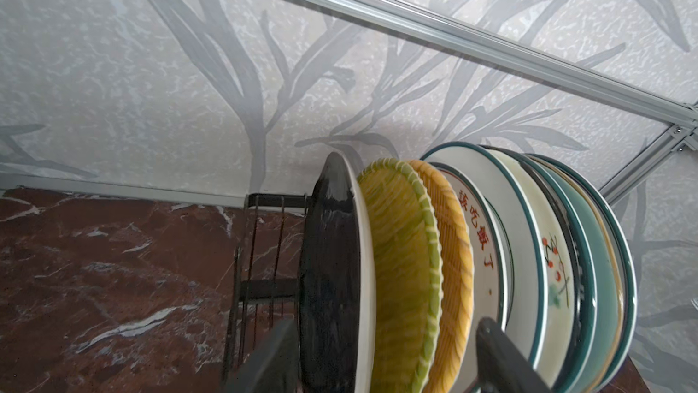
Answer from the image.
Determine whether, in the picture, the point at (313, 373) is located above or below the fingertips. The point at (313, 373) appears below the fingertips in the picture.
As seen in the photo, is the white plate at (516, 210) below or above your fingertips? The white plate at (516, 210) appears above the fingertips in the photo.
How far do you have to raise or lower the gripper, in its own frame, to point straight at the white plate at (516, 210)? The gripper should go 0.031 metres down.
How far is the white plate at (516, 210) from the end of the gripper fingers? The gap is 0.138 metres.
